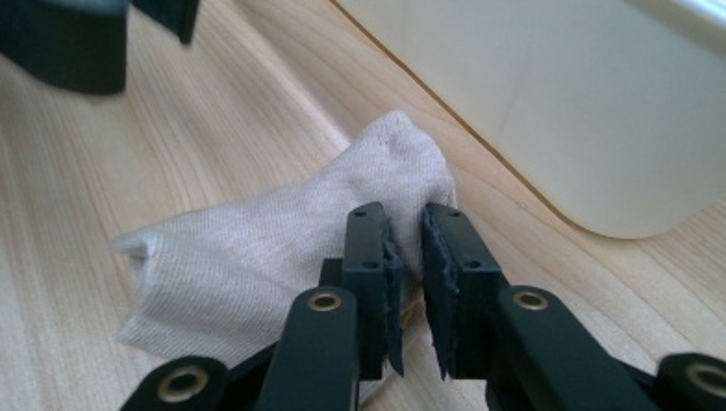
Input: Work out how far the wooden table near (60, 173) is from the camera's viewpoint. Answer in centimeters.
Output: 14.7 cm
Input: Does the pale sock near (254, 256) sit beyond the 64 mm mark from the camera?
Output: yes
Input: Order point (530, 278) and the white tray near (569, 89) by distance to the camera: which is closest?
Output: the white tray near (569, 89)
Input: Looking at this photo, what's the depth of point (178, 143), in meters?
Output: 0.155 m
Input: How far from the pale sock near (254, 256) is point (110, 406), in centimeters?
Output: 6.4 cm
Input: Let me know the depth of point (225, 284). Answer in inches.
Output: 3.2 in
